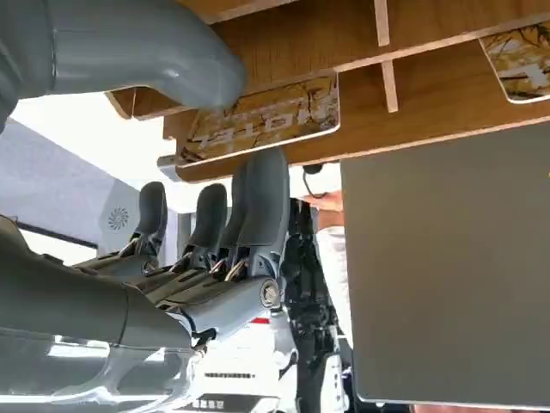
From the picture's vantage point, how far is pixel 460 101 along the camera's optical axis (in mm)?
137

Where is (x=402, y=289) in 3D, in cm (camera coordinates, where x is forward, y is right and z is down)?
(25.5, 8.4, 5.5)

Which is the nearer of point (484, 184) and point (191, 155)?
point (191, 155)

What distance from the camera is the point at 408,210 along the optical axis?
282 millimetres

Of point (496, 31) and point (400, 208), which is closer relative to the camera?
point (496, 31)

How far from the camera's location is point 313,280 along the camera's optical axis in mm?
2119

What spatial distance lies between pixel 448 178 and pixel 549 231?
0.070 m

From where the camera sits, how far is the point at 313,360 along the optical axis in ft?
6.289

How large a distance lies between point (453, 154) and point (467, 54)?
0.166m

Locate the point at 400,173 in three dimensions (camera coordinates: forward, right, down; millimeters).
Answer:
(299, 97, -26)

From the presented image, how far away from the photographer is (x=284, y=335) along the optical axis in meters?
1.924

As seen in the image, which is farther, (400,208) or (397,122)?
(400,208)

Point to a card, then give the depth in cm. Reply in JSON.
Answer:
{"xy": [266, 117], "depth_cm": 12.3}

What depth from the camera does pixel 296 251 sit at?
2.203m

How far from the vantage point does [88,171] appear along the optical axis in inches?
89.55

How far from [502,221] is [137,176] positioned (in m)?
0.423

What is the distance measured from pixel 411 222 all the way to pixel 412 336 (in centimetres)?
8.1

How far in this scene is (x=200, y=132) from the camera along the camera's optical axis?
0.131 metres
